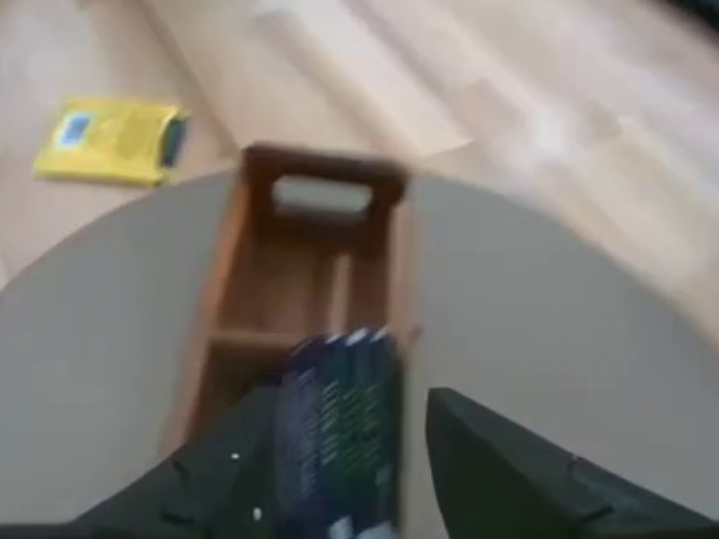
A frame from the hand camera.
(1) Can you estimate how wide the yellow sachet seen at (115, 141) actually is?
Solution: Approximately 7.4 centimetres.
(2) Which sits in front relative to the camera, the wooden tray or the yellow sachet seen at (115, 141)?
Solution: The wooden tray.
